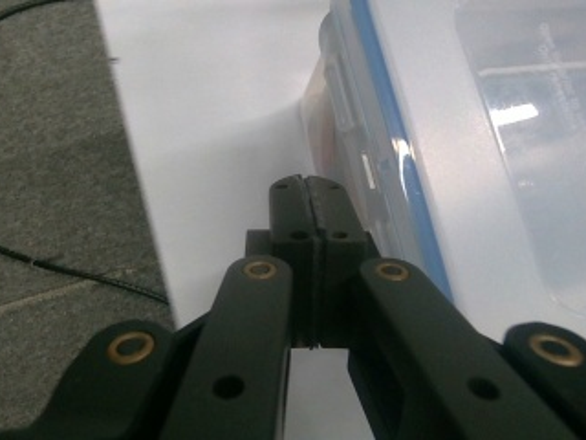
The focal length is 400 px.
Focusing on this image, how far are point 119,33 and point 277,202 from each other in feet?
0.381

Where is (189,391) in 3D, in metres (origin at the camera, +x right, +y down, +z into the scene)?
(-0.014, 0.022, 0.051)

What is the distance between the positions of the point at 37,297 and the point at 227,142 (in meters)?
0.791

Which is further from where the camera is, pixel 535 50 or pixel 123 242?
pixel 123 242

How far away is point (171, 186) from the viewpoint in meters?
0.154

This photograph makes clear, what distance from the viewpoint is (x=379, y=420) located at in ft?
0.241

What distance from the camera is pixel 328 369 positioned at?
14.7cm

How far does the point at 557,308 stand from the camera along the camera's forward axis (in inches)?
6.31

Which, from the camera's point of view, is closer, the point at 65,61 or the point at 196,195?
the point at 196,195

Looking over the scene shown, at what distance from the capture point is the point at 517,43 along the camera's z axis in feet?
0.623

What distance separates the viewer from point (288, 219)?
3.68 inches

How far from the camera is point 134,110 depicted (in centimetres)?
15.6

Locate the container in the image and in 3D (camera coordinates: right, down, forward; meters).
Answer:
(513, 154), at (0.095, -0.028, 0.175)

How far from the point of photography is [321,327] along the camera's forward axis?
90 millimetres

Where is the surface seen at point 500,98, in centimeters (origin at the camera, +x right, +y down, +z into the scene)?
(9.2, -5.4, 18.0)

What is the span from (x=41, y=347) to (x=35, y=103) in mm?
515

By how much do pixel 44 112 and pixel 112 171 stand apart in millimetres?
199

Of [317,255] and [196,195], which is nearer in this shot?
[317,255]
